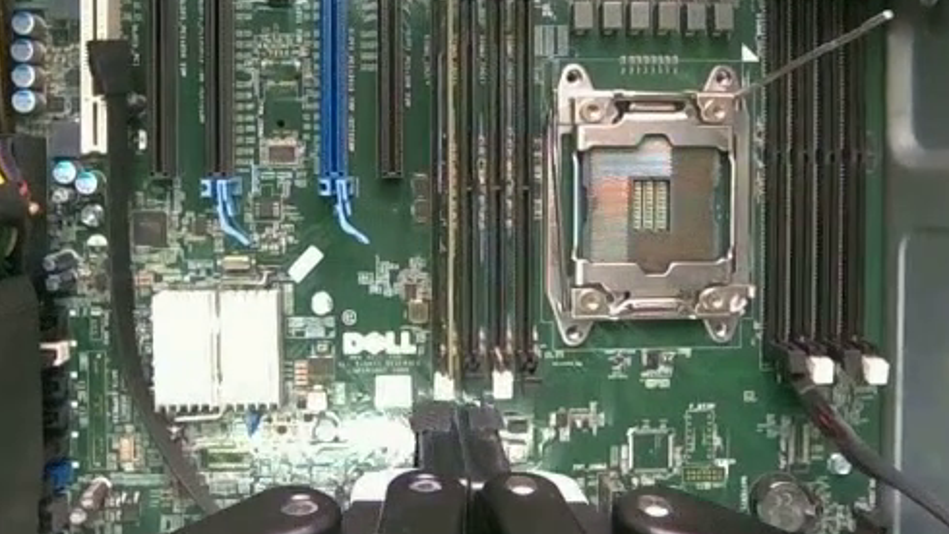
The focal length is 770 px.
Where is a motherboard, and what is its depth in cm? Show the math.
Position in the image: (463, 159)
Endpoints: (52, 188), (878, 159)
Size in pixels = sqrt((878 - 52)**2 + (188 - 159)**2) = 827 px
Physical size ~ 30.6 cm
Depth = focal length * physical size / size in pixels = 770 * 30.6 / 827 = 28.5 cm
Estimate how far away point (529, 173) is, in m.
0.280
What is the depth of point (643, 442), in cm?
28.6
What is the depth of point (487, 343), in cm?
28.0
